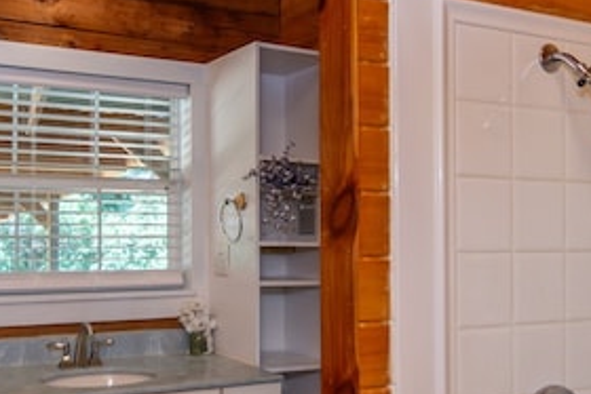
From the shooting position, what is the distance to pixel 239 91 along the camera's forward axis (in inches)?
118

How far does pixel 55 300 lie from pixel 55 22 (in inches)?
43.2

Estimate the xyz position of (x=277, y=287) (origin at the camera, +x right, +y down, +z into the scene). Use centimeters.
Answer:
(-7, 36, 305)

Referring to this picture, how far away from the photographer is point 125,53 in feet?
10.3

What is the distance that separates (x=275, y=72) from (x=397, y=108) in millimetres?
1838

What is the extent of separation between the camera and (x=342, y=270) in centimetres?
144

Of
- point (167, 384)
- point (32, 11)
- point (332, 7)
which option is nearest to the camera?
point (332, 7)

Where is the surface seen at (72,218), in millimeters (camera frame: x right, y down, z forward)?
(-883, 84, 3018)

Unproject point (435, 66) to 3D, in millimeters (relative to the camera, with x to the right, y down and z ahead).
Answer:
(275, -257, 1516)

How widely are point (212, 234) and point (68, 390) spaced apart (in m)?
0.97

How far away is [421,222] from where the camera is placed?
4.90ft

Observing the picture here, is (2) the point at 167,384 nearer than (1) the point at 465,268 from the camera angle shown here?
No

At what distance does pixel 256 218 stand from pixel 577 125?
1385 mm

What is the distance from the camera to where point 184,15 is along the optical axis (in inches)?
131

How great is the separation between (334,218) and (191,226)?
183cm

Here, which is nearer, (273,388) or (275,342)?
(273,388)

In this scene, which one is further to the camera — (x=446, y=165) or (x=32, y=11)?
(x=32, y=11)

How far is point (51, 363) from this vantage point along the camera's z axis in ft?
9.39

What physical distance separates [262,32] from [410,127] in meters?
2.17

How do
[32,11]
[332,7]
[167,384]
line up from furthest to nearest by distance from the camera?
[32,11] → [167,384] → [332,7]

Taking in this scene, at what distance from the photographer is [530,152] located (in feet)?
5.48

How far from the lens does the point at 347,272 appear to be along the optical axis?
1425 millimetres

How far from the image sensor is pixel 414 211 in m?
1.48
